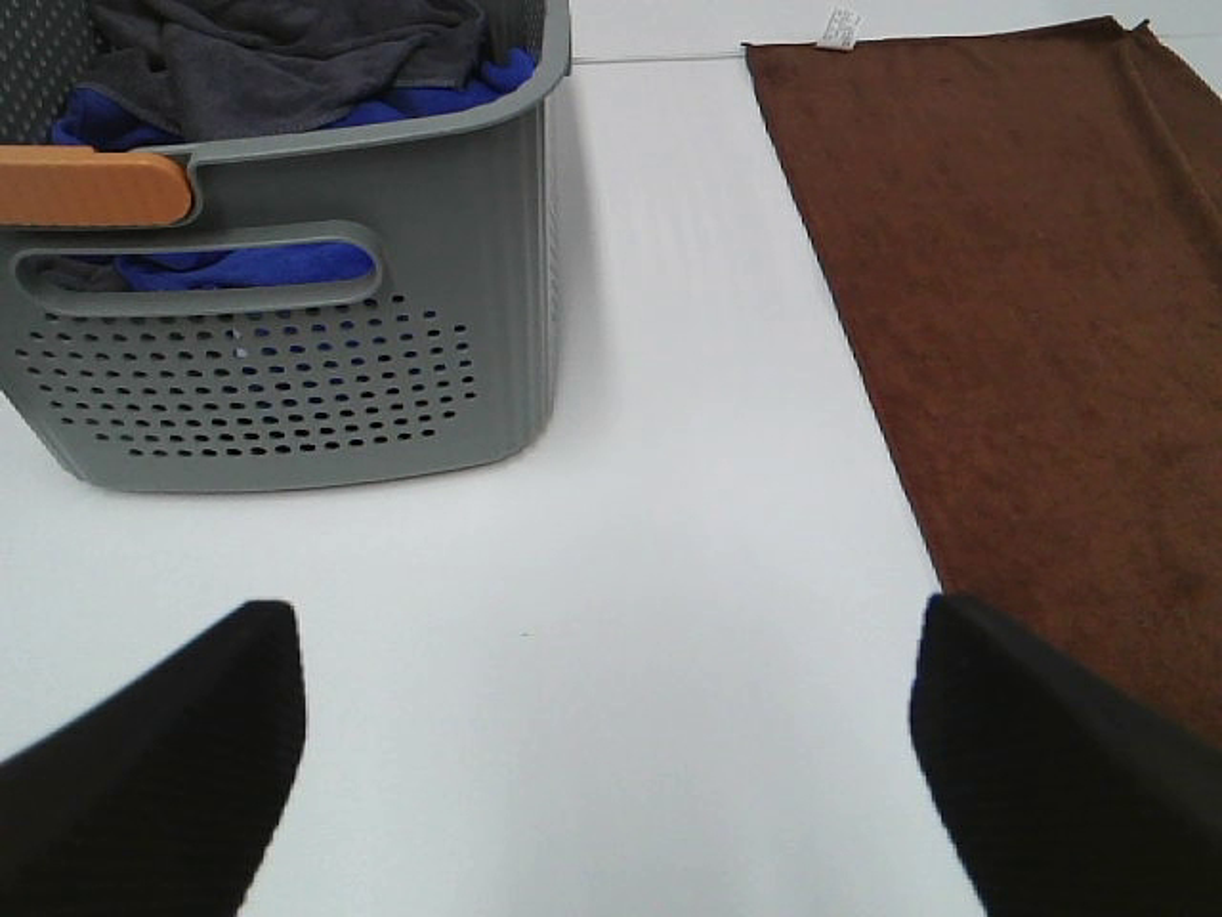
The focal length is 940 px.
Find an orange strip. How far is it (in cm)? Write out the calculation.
Position in the image: (94, 188)
Edge pixels: (96, 151), (96, 226)
Size in the image = 226 − 151 = 75 px
True size ≈ 2.4 cm
Distance from the camera = focal length × true size ÷ size in the image = 940 × 2.4 ÷ 75 = 30.1 cm
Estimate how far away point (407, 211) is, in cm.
31.4
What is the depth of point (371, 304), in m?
0.348
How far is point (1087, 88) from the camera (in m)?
0.671
